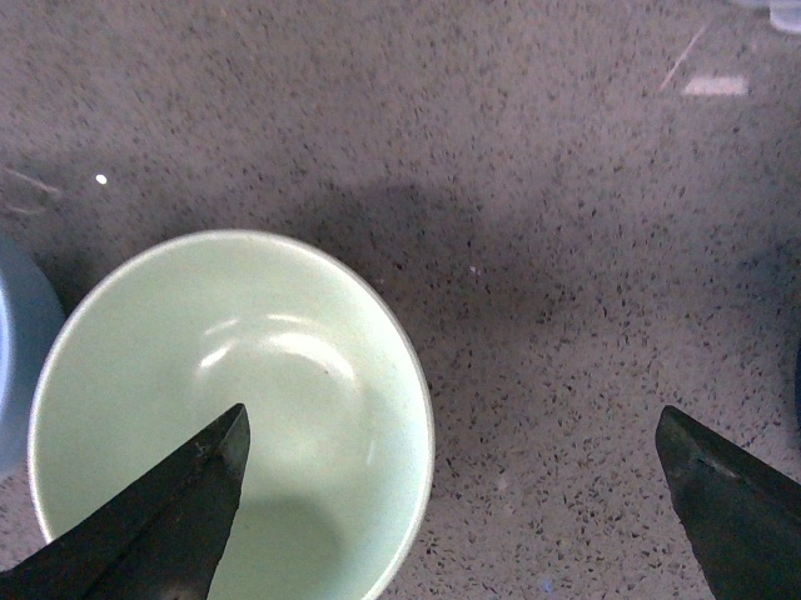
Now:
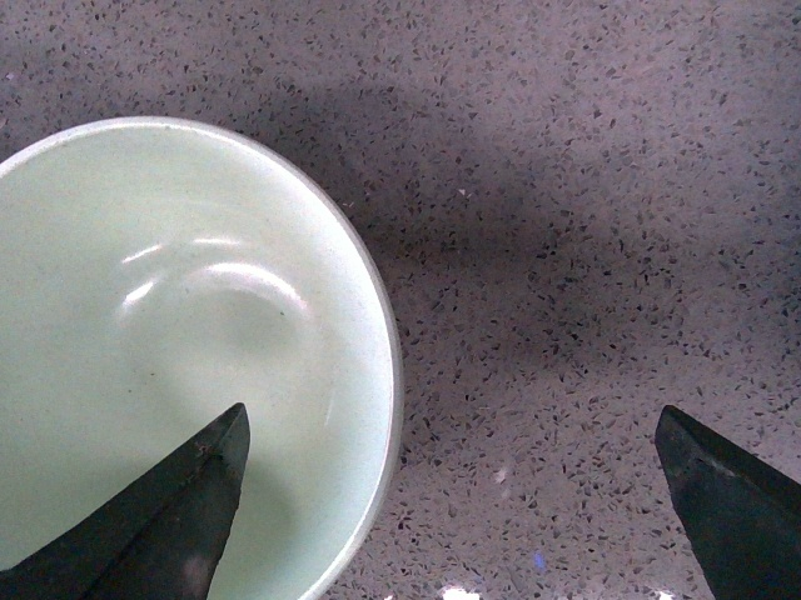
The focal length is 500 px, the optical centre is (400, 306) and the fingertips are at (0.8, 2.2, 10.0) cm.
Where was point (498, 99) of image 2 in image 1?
[500, 194]
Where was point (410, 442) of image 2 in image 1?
[435, 478]
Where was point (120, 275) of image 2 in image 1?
[198, 343]
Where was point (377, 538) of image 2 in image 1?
[409, 562]
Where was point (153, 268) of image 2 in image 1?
[224, 337]
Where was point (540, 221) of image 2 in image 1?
[537, 293]
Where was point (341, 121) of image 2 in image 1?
[372, 213]
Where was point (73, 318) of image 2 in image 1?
[161, 379]
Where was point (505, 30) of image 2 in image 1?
[503, 139]
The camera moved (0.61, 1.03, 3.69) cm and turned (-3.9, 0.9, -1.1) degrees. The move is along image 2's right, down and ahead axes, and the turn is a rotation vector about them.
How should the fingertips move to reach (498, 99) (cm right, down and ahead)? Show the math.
Same point in image 1: (500, 194)
Lens distortion: small
Without the rotation = (500, 194) rotated by (3.9, -0.9, 1.1) degrees = (496, 160)
Parallax in y = 160 − 99 = 61 px
Pixels from centre = 160 − 306 = -146 px
Depth = (focal length × move down − pixels from centre × move ahead) / parallax = (500 × 1.03 − (-146) × 3.69) / 61 = (515 − (-538.74)) / 61 = 1053.74 / 61 = 17.3 cm
Right of the camera = (x − centre x) × depth / focal length = (498 − 400) × 17.3 / 500 = 3.4 cm
Down from the camera = (y − centre y) × depth / focal length = (99 − 306) × 17.3 / 500 = -7.2 cm
Offset = (right, down, depth) − fingertips = (3.4, -7.2, 17.3) − (0.8, 2.2, 10.0) = (2.6, -9.4, 7.3) cm
Between the fingers? no
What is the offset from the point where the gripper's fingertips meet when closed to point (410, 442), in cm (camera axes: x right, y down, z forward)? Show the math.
Same point in image 1: (435, 478)
Lens distortion: small, but the point shifts too little to triangulate reliably
Depth ≈ 16.8 cm
Right of the camera = (x − centre x) × depth / focal length = (410 − 400) × 16.8 / 500 = 0.3 cm
Down from the camera = (y − centre y) × depth / focal length = (442 − 306) × 16.8 / 500 = 4.6 cm
Offset = (right, down, depth) − fingertips = (0.3, 4.6, 16.8) − (0.8, 2.2, 10.0) = (-0.5, 2.4, 6.8) cm
Between the fingers? no
